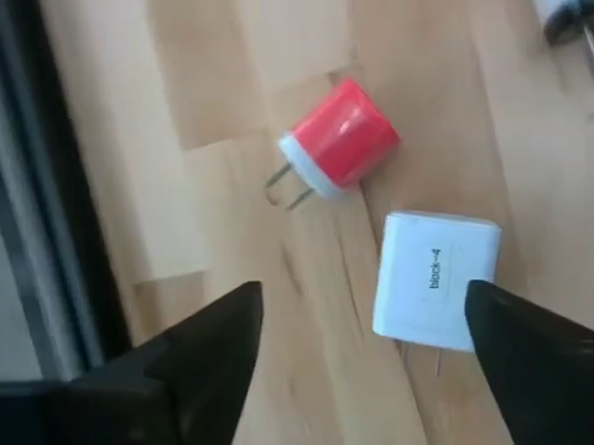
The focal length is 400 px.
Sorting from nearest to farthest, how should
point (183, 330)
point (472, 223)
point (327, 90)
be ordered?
point (183, 330) → point (472, 223) → point (327, 90)

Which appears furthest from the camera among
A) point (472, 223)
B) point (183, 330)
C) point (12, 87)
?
point (12, 87)

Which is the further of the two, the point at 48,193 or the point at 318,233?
the point at 48,193

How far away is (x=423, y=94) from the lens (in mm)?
149

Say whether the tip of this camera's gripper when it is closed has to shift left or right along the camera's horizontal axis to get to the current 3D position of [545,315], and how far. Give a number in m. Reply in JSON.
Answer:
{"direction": "right", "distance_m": 0.032}

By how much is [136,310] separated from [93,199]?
0.06 meters

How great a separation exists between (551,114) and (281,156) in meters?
0.10

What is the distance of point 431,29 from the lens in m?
0.14

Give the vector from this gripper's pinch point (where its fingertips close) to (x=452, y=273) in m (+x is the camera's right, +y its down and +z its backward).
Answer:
(0.031, -0.003, -0.017)

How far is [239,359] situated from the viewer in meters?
0.09

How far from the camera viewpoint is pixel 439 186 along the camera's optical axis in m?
0.15

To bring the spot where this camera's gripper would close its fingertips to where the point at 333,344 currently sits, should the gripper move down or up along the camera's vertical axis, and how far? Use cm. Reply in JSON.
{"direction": "down", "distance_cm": 3.2}

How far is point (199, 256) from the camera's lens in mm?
186

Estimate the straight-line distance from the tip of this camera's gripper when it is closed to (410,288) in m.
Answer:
0.03

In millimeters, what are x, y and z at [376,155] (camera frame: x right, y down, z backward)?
(27, -23, -133)

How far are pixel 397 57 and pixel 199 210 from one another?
0.10 m

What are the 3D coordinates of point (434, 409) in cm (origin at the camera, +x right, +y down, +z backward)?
(5.7, 7.8, -16.1)

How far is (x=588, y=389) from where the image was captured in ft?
0.20

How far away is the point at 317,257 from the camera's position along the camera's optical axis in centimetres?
16.9

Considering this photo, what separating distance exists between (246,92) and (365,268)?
8.9 centimetres

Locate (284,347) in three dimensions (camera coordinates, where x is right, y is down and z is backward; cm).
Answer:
(-0.5, 5.6, -17.8)

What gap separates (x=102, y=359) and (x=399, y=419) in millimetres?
137

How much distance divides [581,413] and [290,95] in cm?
14.2

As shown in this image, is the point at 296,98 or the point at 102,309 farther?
the point at 102,309

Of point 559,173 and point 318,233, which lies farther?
point 318,233

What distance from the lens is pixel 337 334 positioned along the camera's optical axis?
0.558ft

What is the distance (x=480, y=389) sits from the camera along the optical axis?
0.505ft
